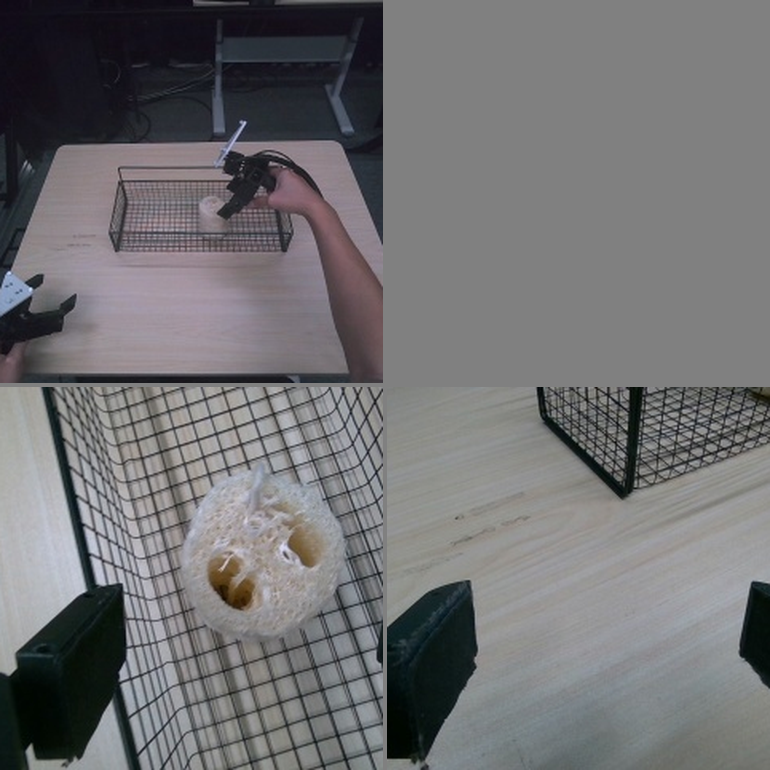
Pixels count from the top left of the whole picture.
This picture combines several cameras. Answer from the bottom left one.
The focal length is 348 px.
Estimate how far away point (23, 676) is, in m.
0.063
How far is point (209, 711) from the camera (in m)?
0.200
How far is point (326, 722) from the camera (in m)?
0.193
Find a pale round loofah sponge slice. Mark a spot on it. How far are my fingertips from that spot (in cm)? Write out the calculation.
Where the fingertips would meet: at (245, 598), depth ≈ 11.2 cm
Pale round loofah sponge slice: at (264, 568), depth ≈ 12.9 cm
Forward = object depth - fingertip depth = 12.9 - 11.2 = 1.7 cm
Right of the fingertips ≈ 0.8 cm
Down from the fingertips ≈ -1.0 cm
Total distance = √(forward² + right² + down²) = √(1.7² + 0.8² + (-1.0)²) = 2.1 cm
